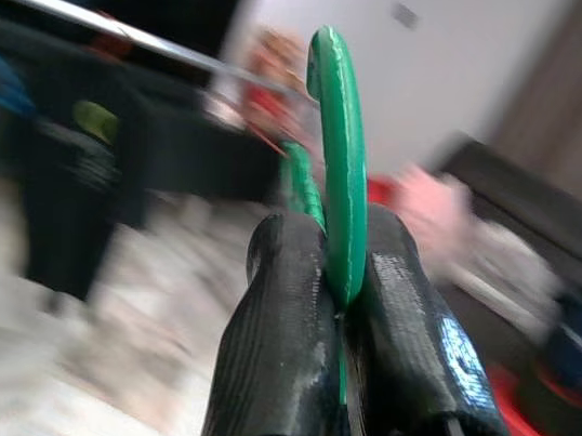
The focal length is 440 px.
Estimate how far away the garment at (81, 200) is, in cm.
100.9
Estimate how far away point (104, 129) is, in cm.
91.0
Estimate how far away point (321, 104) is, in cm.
6.9
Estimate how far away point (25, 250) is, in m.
1.00
